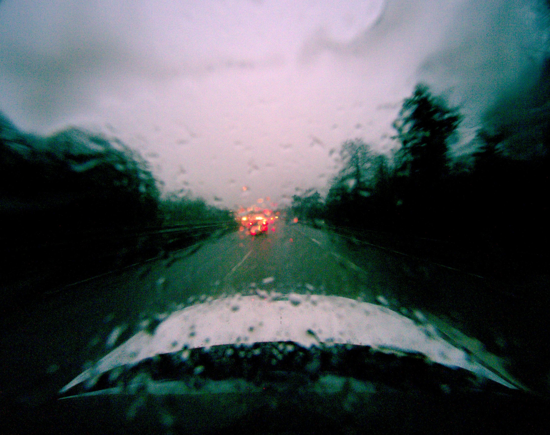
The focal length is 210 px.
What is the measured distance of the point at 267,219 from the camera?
16.5 meters

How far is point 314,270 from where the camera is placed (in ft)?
19.5

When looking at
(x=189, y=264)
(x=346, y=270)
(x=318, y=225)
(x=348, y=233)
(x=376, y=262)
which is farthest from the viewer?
(x=318, y=225)

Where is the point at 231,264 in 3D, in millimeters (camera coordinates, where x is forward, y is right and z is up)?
(6914, -1593, -1581)

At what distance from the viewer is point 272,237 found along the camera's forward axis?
16440mm

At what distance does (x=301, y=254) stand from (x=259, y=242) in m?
8.11

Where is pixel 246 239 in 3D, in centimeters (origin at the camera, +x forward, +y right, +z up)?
(1627, -256, -185)

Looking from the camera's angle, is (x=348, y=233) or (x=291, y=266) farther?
(x=348, y=233)

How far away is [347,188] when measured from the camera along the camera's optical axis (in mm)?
37740

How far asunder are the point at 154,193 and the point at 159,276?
3767 cm

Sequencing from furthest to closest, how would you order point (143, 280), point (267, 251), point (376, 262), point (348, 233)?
point (348, 233) → point (267, 251) → point (376, 262) → point (143, 280)

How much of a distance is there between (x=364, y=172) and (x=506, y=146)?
2750 cm

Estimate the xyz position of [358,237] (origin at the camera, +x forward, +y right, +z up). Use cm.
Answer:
(1605, 622, -167)

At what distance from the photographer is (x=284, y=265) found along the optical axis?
654cm

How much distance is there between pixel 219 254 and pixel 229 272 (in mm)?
2990

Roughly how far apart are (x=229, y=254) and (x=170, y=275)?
321cm

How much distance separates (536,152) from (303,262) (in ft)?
42.4

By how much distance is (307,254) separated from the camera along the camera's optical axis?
8.26 m

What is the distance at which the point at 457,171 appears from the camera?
12.7 metres

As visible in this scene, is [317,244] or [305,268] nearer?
[305,268]

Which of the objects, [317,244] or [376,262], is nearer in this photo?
[376,262]

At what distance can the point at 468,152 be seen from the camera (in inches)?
469

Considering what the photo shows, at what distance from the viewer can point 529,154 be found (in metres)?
10.7
